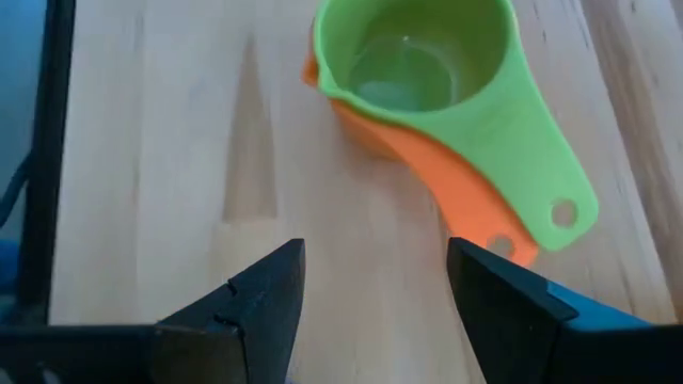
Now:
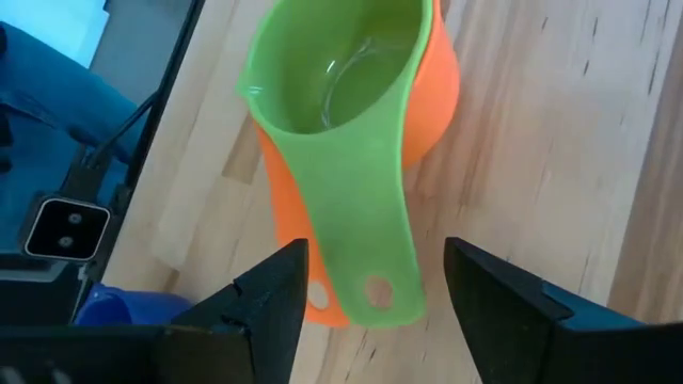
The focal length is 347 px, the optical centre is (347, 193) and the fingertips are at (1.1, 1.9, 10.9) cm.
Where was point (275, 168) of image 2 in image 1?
[425, 153]
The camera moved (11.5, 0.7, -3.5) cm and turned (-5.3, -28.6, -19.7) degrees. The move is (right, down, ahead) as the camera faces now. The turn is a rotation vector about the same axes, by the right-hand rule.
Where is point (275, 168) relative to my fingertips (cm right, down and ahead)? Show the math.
Match in image 1: (425, 153)
Lens distortion: small
Corrected for the turn = (425, 153) rotated by (5.3, 28.6, 19.7) degrees = (671, 177)
Parallax in x = 671 - 275 = 396 px
Pixels from centre = 671 - 347 = 324 px
Depth = (focal length * move right - pixels from centre * move ahead) / parallax = (347 * 11.5 - 324 * (-3.5)) / 396 = (3990.5 - (-1134)) / 396 = 5124.5 / 396 = 12.9 cm
Right of the camera = (x - centre x) * depth / focal length = (275 - 347) * 12.9 / 347 = -2.7 cm
Down from the camera = (y - centre y) * depth / focal length = (168 - 193) * 12.9 / 347 = -0.9 cm
From the fingertips = (right, down, depth) - fingertips = (-2.7, -0.9, 12.9) - (1.1, 1.9, 10.9) = (-3.8, -2.8, 2.0) cm
If I closed now, would that point be between the fingertips? no
